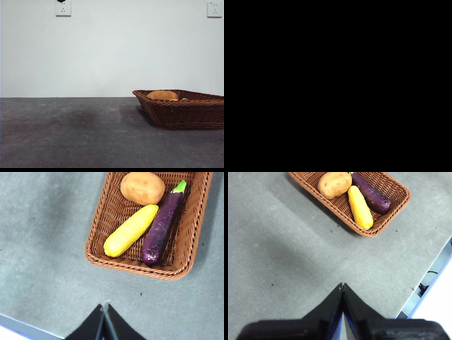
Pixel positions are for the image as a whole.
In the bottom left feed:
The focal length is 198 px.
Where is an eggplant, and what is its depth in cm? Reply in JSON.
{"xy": [164, 222], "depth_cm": 35.9}
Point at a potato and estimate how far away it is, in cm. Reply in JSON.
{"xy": [143, 186], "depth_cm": 36.7}
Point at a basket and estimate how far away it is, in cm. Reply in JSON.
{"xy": [98, 252], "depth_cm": 39.0}
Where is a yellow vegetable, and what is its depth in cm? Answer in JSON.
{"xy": [130, 231], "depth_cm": 37.0}
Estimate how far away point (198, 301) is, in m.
0.35
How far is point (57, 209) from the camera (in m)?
0.50
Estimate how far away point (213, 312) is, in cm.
34.2
